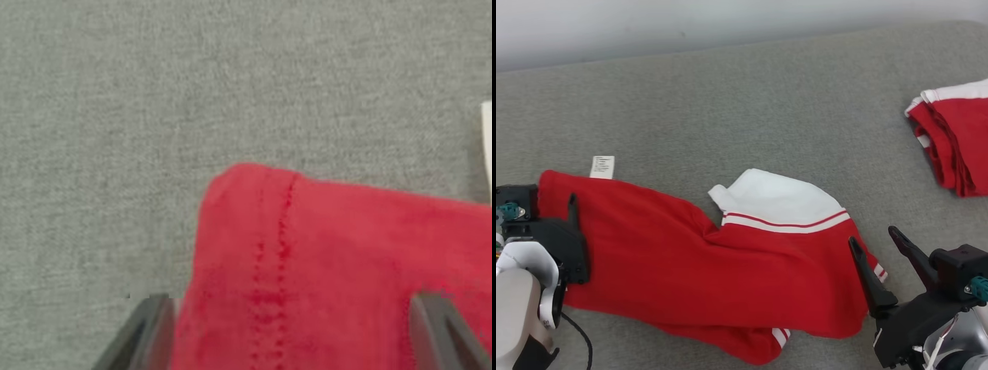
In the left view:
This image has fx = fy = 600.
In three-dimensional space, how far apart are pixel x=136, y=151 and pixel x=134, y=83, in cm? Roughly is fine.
3 cm or so.
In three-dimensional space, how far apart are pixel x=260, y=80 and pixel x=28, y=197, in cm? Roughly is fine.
7 cm or so.
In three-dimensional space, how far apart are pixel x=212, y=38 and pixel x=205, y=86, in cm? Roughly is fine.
2 cm or so.
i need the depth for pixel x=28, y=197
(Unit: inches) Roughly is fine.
6 in, roughly.
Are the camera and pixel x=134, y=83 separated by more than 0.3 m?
No.
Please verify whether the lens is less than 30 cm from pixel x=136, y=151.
Yes.
